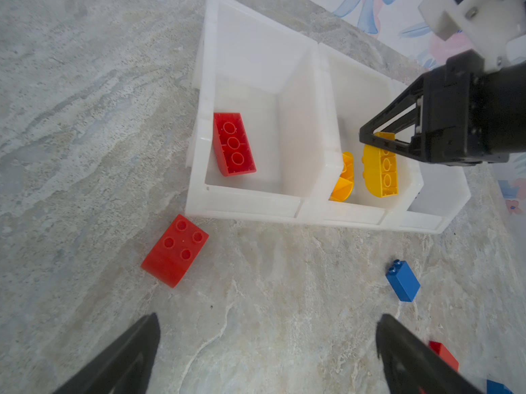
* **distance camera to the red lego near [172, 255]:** 7.1 inches
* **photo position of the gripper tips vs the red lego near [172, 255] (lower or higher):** lower
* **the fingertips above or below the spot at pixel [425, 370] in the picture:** above
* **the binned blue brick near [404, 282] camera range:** 11.7 inches
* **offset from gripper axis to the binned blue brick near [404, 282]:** 7.1 inches to the right; 5.5 inches down
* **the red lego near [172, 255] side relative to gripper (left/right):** left
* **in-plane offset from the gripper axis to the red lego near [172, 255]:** 2.9 inches to the left; 1.3 inches down
